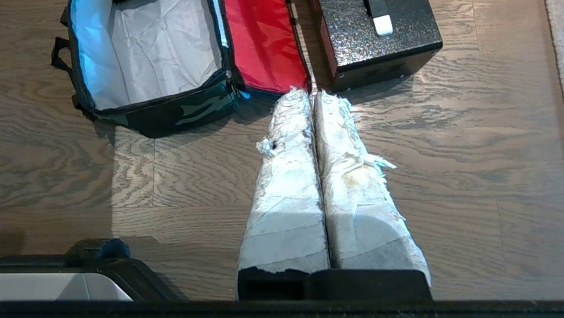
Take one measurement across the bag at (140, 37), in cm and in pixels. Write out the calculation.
True size ≈ 47.0 cm
Opposite edges: (51, 59), (289, 2)
Apparent size = √((289 − 51)² + (59 − 2)²) = 245 px
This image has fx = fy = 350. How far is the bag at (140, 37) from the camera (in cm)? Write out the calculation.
Depth = focal length × true size / apparent size = 350 × 47.0 / 245 = 67.1 cm
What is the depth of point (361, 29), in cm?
50.3
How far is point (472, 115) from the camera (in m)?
0.606
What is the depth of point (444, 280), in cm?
56.2
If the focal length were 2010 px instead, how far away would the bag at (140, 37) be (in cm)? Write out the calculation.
Depth = focal length × true size / apparent size = 2010 × 47.0 / 245 = 385.6 cm
